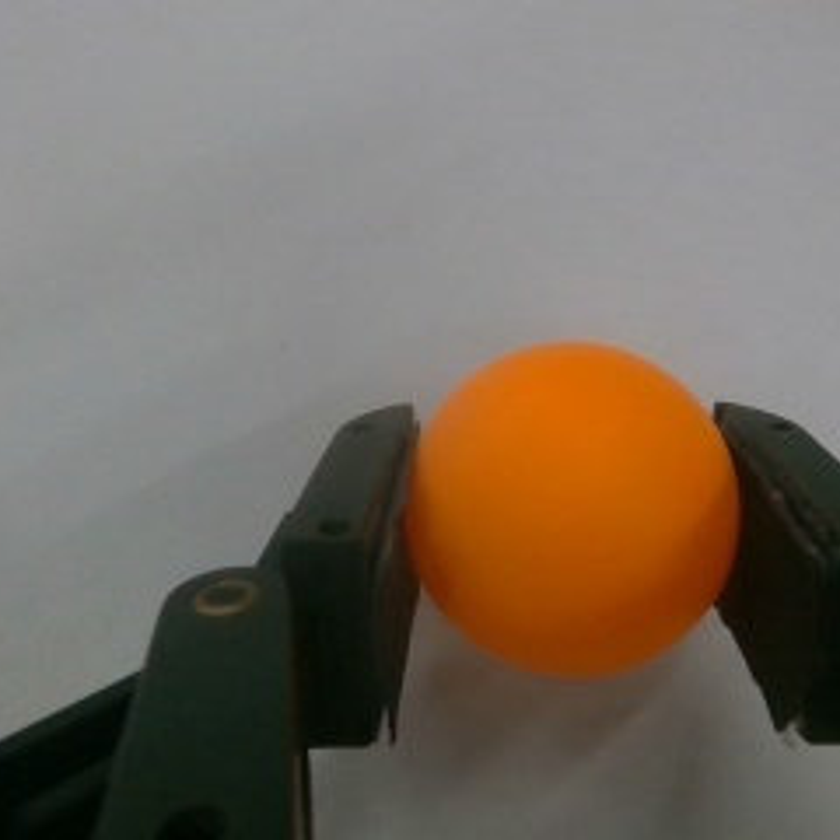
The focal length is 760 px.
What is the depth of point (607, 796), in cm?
10.8
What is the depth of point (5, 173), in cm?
14.0
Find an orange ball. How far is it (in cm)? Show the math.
Pixel: (575, 481)
Edge pixels: (407, 509), (736, 509)
Size in pixels = 736 - 407 = 329 px
True size ≈ 3.6 cm
Distance from the camera = focal length · true size / size in pixels = 760 · 3.6 / 329 = 8.3 cm
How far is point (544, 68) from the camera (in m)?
0.167
